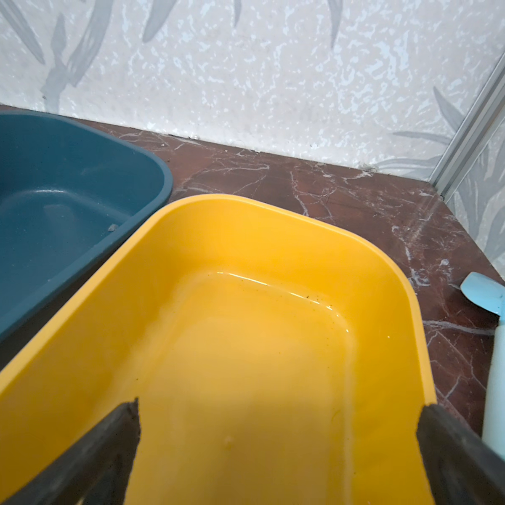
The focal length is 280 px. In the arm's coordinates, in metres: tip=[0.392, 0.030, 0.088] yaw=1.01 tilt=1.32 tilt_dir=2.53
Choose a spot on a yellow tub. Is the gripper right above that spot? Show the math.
Yellow tub: pixel (252, 341)
Going straight down, the gripper lands at: (244, 479)
Gap right in the picture ≈ 0.000 m
Gap up in the picture ≈ 0.072 m
Picture right, in the arm's axes = (cos(yaw), sin(yaw)) = (cos(1.01), sin(1.01)) = (0.532, 0.847)
Picture up, in the arm's axes = (-sin(yaw), cos(yaw)) = (-0.847, 0.532)
Move = gap right × picture right + gap up × picture up = 0.000 × (0.532, 0.847) + 0.072 × (-0.847, 0.532) = (-0.061, 0.038) m
Target = tip + move = (0.392, 0.030) + (-0.061, 0.038) = (0.331, 0.068) m
Length of the move = √((-0.061)² + 0.038²) = 0.072 m
Lined up (within 0.02 m)? 0.072 ≥ 0.02, so no
